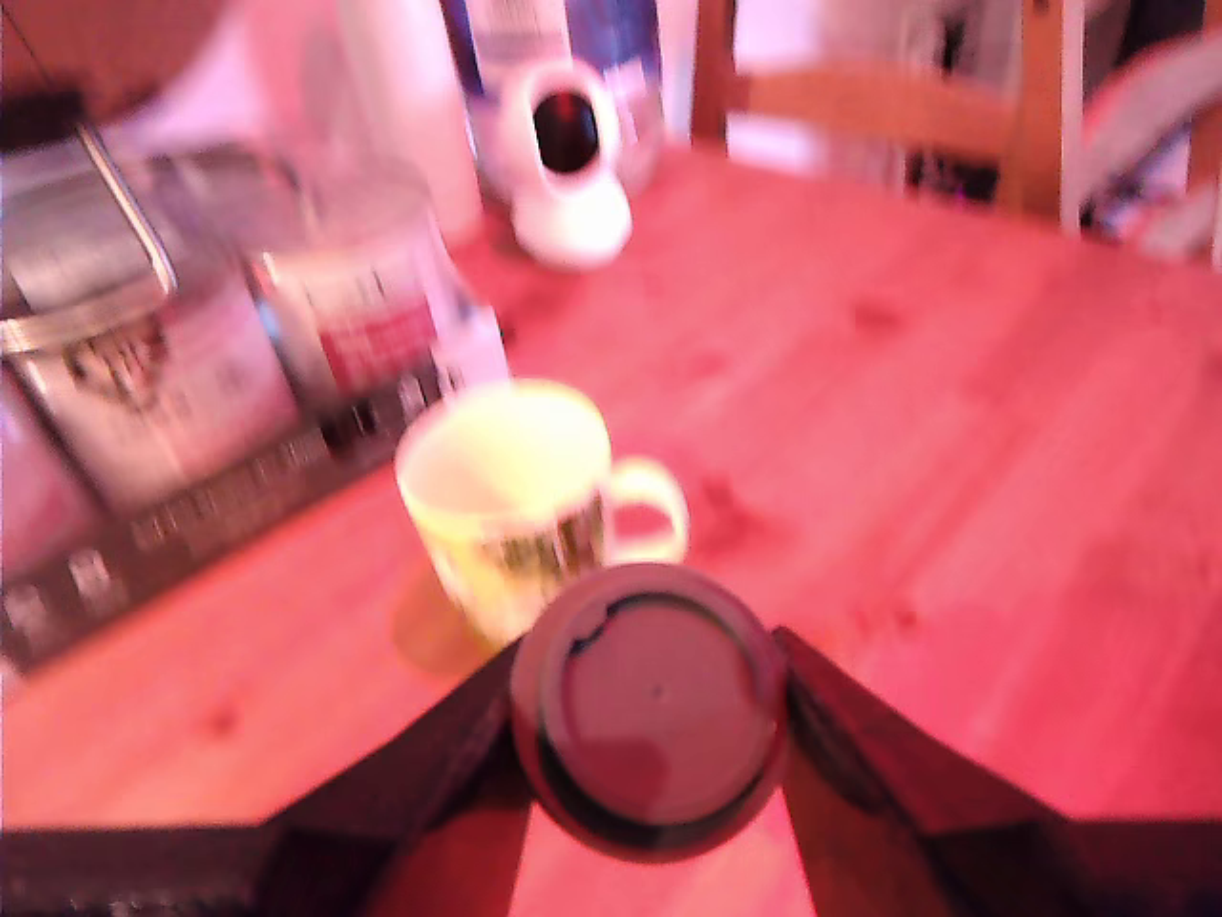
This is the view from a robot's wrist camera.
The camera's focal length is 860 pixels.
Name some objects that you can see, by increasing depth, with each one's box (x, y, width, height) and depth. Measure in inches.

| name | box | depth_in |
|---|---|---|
| glass jar | [0, 174, 298, 338] | 14.0 |
| yellow mug | [395, 380, 294, 264] | 15.3 |
| white labeled canister | [242, 170, 218, 237] | 15.6 |
| white security camera | [498, 59, 134, 210] | 22.4 |
| white bottle | [338, 0, 145, 245] | 22.9 |
| wooden chair | [691, 0, 394, 229] | 24.0 |
| wooden chair | [1079, 0, 143, 269] | 27.7 |

